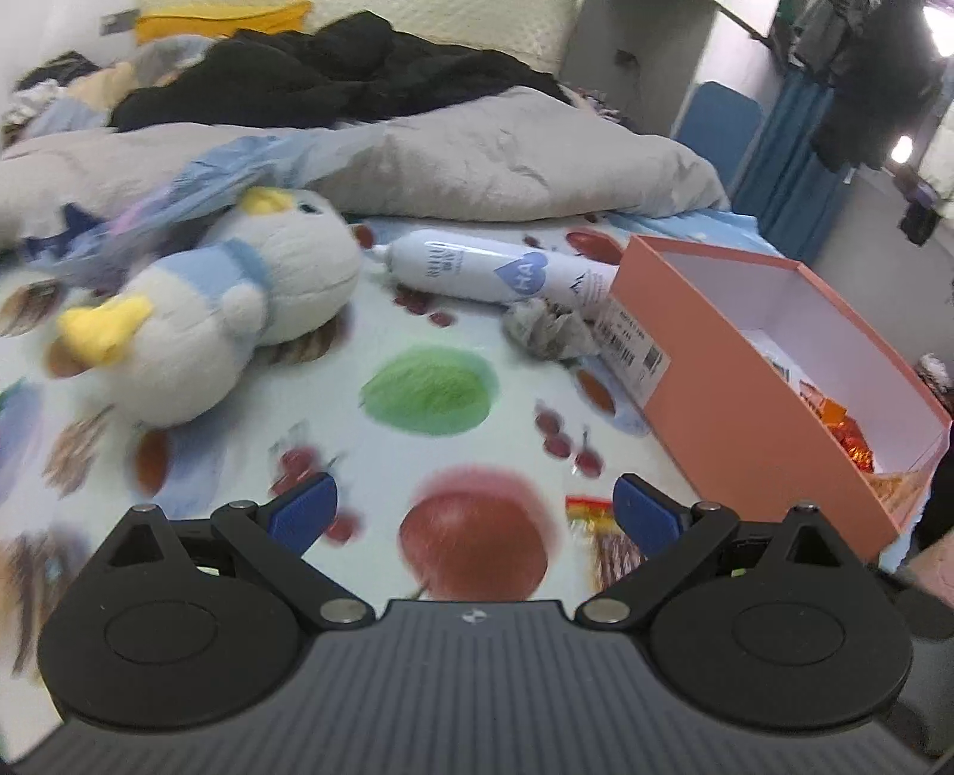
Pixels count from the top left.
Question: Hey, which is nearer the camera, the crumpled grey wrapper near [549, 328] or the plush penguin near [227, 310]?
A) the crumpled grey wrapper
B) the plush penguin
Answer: B) the plush penguin

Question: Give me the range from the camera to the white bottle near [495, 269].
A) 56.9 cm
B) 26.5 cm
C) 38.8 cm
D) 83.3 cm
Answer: C) 38.8 cm

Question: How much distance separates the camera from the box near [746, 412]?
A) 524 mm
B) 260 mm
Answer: B) 260 mm

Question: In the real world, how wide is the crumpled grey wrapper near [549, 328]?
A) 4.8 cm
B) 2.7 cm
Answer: A) 4.8 cm

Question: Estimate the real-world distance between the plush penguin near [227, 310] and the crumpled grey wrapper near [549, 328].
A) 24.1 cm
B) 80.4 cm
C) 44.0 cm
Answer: A) 24.1 cm

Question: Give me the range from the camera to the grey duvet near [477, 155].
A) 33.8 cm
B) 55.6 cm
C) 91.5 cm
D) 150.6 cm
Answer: B) 55.6 cm

